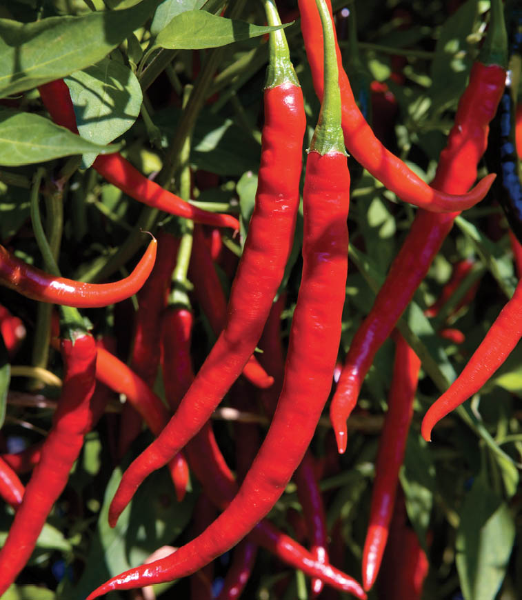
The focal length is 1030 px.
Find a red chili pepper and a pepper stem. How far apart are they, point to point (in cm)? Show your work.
Red chili pepper: at (420, 236), depth ≈ 36.6 cm
Pepper stem: at (67, 312), depth ≈ 34.8 cm
Difference across the image ≈ 12.5 cm
Depth difference = 36.6 − 34.8 = 1.8 cm
Distance = √(difference across the image² + depth difference²) = √(12.5² + 1.8²) = 12.6 cm
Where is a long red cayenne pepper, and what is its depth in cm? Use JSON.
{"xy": [217, 463], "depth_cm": 38.4}
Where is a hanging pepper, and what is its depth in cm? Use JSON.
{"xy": [389, 456], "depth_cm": 41.0}
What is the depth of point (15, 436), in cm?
42.3
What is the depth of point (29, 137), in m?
0.268
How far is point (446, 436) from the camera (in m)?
0.484
